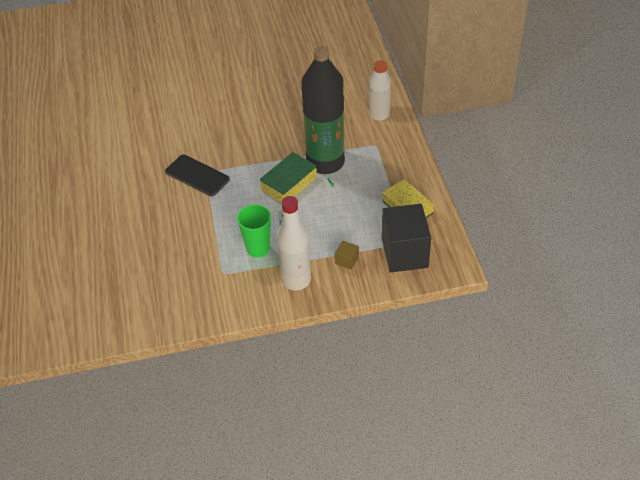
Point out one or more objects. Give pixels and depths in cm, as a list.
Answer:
- cup (255, 229): 183.5 cm
- phone (197, 175): 206.6 cm

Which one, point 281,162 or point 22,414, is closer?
point 281,162

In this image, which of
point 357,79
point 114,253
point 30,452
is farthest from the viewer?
point 30,452

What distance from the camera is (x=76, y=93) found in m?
2.275

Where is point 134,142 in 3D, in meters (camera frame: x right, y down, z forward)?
(-0.433, -0.228, 2.155)

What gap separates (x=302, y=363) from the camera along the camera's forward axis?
280.3 cm

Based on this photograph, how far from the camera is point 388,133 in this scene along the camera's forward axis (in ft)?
7.043

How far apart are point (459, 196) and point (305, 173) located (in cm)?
131.6

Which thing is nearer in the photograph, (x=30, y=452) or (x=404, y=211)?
(x=404, y=211)

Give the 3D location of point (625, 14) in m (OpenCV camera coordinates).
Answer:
(1.280, -0.945, 3.865)

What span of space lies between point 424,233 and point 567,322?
1223 mm

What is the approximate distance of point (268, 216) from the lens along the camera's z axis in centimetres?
187.3

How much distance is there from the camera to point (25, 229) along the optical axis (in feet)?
6.527

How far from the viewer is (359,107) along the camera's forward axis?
2.208 meters

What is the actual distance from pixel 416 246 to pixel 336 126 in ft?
1.088

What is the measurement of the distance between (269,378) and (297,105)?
0.928 m

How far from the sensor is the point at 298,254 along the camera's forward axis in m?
1.775

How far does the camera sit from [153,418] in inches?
106.18
